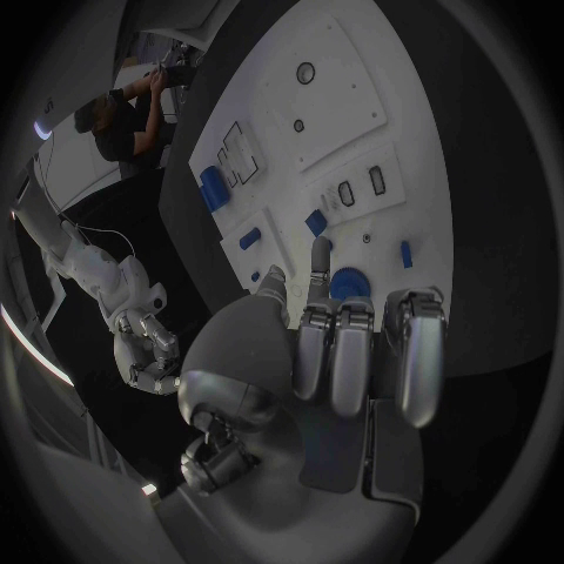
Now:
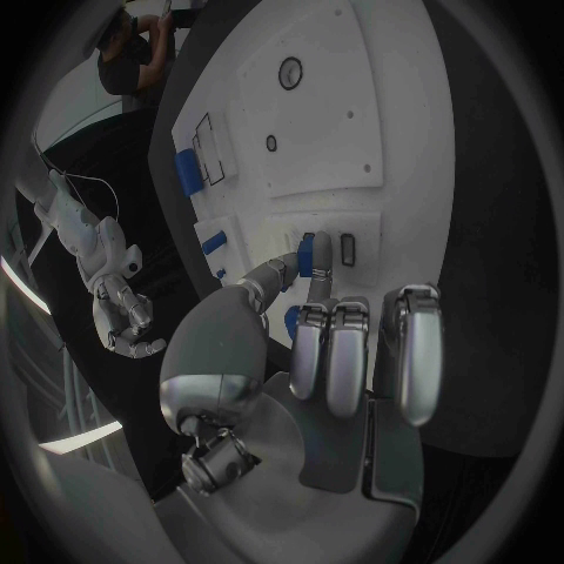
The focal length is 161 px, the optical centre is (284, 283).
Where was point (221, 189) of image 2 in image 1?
[249, 190]
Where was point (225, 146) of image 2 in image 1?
[253, 145]
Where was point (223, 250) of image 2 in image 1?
[257, 247]
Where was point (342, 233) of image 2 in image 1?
[369, 168]
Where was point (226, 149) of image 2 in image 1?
[254, 148]
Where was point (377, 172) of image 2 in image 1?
[381, 114]
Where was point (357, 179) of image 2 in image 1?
[370, 124]
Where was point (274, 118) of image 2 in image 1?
[298, 106]
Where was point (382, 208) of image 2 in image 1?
[391, 140]
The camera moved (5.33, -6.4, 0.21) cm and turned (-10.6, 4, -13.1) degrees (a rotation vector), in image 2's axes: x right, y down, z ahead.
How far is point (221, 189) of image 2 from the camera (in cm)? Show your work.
Same point in image 1: (249, 190)
Lens distortion: too large to triangulate
Depth ≈ 20.6 cm
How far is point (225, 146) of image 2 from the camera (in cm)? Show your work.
Same point in image 1: (253, 145)
Lens distortion: too large to triangulate
Depth ≈ 15.2 cm
